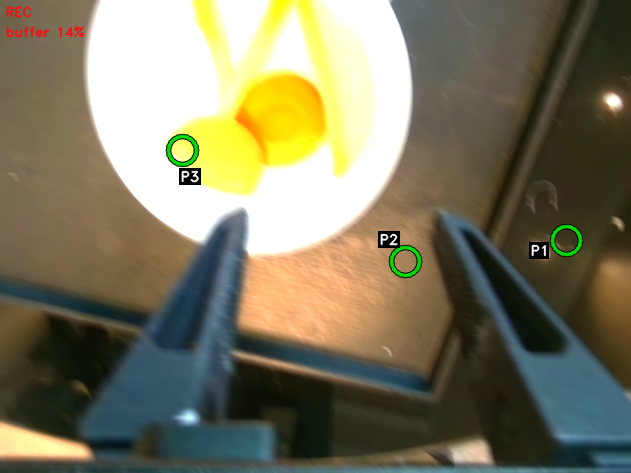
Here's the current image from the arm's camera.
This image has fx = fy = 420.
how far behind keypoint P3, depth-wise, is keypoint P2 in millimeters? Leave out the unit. 46
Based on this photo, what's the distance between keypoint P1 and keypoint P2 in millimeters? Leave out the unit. 82
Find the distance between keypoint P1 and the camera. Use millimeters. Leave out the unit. 217
